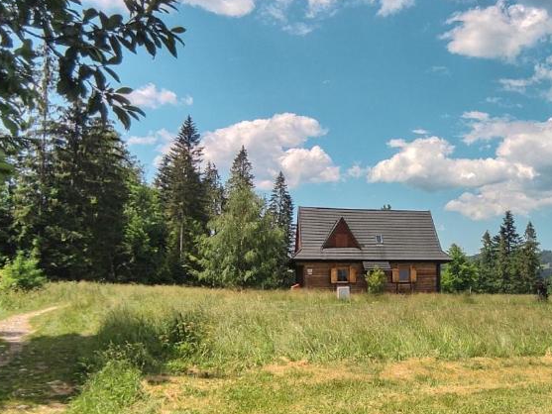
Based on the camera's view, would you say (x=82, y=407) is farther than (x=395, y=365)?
No

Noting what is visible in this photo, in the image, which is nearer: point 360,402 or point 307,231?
point 360,402

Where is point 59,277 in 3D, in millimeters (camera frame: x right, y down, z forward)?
(-16400, 5563, 38165)

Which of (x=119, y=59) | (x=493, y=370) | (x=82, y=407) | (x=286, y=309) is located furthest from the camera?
(x=286, y=309)

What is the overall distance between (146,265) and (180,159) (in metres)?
12.9

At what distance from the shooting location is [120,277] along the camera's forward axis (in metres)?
43.8

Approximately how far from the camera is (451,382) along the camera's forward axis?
8502 millimetres

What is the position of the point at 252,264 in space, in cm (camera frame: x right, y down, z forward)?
(-180, 472, 3879)

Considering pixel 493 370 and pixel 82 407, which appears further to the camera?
pixel 493 370

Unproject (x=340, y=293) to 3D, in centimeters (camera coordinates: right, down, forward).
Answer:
(345, 465, 2546)

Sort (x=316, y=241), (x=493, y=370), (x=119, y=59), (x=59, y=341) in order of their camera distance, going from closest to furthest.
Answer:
(x=119, y=59), (x=493, y=370), (x=59, y=341), (x=316, y=241)

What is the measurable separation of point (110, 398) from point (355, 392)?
3708 millimetres

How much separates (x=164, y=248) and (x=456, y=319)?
132ft

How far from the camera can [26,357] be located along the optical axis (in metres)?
10.1

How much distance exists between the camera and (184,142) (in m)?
57.4

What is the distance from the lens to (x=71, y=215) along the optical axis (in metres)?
37.7

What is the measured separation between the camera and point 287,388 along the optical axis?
789cm

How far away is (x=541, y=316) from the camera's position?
1425 cm

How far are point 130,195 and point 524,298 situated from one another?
32.8 metres

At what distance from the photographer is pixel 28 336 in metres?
12.7

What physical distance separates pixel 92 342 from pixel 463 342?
859cm

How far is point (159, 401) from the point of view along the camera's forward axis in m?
6.92

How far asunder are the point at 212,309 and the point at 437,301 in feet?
41.7
